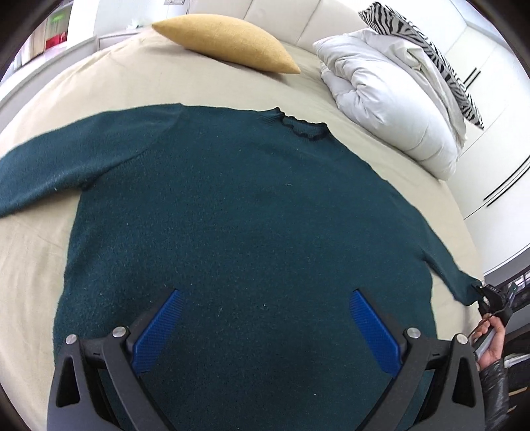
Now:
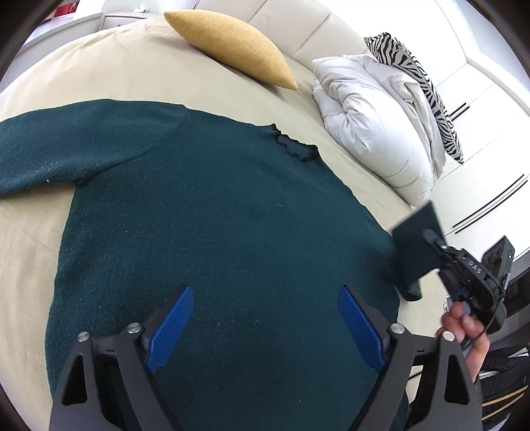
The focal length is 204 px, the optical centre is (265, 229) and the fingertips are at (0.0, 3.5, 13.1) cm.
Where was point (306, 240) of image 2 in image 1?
[321, 218]
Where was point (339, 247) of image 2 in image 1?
[360, 224]
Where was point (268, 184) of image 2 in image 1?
[274, 165]
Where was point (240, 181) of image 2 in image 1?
[243, 165]
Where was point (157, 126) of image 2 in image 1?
[155, 126]
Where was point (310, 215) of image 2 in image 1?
[324, 192]
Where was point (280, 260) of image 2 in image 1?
[291, 240]
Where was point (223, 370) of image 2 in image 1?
[227, 359]
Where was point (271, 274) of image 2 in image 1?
[281, 256]
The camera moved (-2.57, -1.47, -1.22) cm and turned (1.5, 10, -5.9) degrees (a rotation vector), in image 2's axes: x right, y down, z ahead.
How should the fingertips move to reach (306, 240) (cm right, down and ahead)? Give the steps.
In image 1: (321, 218)
Lens distortion: small
Corrected for the turn = (321, 218) rotated by (-1.5, -10, 5.9) degrees = (285, 227)
Shift in x = 285 - 306 = -21 px
Pixels from centre = 285 - 265 = 20 px
Depth = (focal length * move right - pixels from centre * move ahead) / shift = (204 * (-2.57) - 20 * (-1.22)) / (-21) = (-524.28 - (-24.4)) / (-21) = -499.88 / (-21) = 23.8 cm
Right of the camera = (x - centre x) * depth / focal length = (306 - 265) * 23.8 / 204 = 4.8 cm
Down from the camera = (y - centre y) * depth / focal length = (240 - 229) * 23.8 / 204 = 1.3 cm
Offset = (right, down, depth) - fingertips = (4.8, 1.3, 23.8) - (0.0, 3.5, 13.1) = (4.8, -2.2, 10.7) cm
Between the fingers? no
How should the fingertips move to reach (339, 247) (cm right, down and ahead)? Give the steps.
In image 1: (360, 224)
Lens distortion: too large to triangulate
Estimated depth ≈ 27.3 cm
Right of the camera ≈ 10.4 cm
Down from the camera ≈ 2.6 cm
Offset = (right, down, depth) - fingertips = (10.4, 2.6, 27.3) - (0.0, 3.5, 13.1) = (10.4, -0.9, 14.2) cm
Between the fingers? no
